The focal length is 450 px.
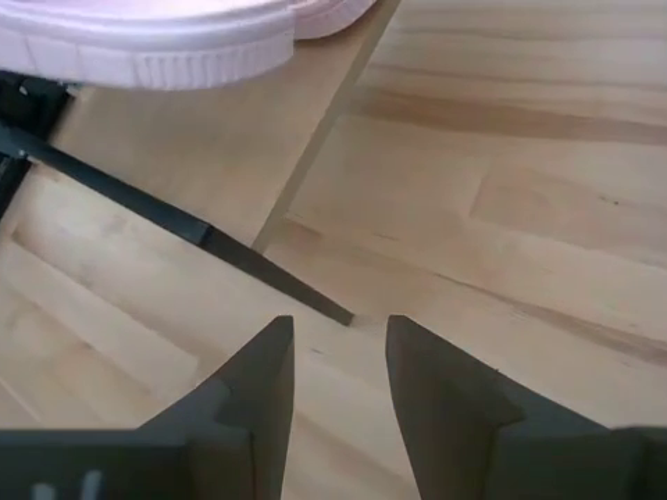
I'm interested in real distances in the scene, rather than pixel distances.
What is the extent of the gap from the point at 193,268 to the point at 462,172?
0.834ft

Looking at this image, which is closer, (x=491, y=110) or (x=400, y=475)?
(x=400, y=475)

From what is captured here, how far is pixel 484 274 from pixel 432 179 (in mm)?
85

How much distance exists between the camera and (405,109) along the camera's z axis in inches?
15.23

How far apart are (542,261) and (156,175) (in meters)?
0.25

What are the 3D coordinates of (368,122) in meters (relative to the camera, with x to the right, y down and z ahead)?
(0.030, -0.111, 0.397)

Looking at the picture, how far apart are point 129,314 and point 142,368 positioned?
0.06 meters

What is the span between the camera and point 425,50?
39.8 centimetres

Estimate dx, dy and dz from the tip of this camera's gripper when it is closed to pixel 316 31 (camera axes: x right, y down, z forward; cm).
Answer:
(-1.3, -13.1, 12.1)

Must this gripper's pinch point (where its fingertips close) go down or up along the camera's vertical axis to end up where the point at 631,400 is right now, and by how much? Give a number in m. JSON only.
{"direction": "down", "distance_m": 0.066}

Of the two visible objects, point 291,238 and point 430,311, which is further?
point 291,238

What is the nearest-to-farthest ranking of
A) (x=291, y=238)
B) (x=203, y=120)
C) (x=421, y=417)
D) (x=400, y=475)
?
(x=421, y=417) → (x=203, y=120) → (x=400, y=475) → (x=291, y=238)

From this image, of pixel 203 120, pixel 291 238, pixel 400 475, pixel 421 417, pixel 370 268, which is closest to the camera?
pixel 421 417

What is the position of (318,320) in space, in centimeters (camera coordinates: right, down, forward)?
(-1.2, 5.5, 35.6)

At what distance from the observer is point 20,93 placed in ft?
1.89

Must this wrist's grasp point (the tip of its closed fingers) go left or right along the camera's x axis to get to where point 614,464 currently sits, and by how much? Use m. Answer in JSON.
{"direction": "right", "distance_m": 0.022}

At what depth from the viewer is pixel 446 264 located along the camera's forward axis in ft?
1.08

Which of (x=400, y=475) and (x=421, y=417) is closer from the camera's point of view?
(x=421, y=417)

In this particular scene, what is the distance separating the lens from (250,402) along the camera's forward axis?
63 millimetres

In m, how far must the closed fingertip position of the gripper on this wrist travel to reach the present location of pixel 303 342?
0.25

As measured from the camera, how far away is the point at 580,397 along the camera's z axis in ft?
0.90

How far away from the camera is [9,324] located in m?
0.51

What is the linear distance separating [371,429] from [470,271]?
0.13 m

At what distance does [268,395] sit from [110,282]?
18.06 inches

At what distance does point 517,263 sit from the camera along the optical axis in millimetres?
312

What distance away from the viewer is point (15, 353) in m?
0.49

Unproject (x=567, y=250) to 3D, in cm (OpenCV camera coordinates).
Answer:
(15.2, 0.1, 30.3)
